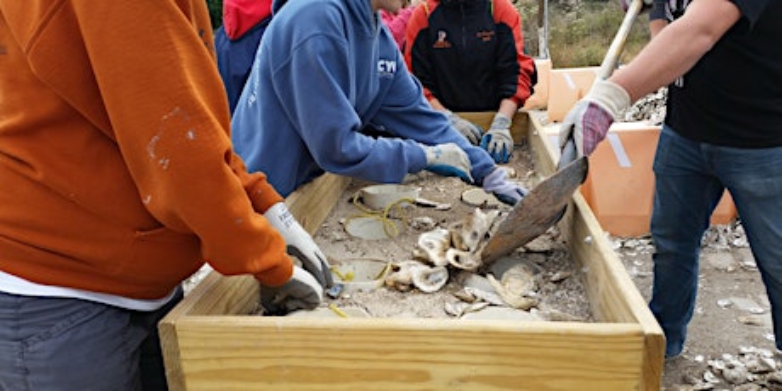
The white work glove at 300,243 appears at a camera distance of 2.10 metres.
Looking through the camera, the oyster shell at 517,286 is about 2.16 metres away.
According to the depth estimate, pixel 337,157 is 2.40 metres from the camera.
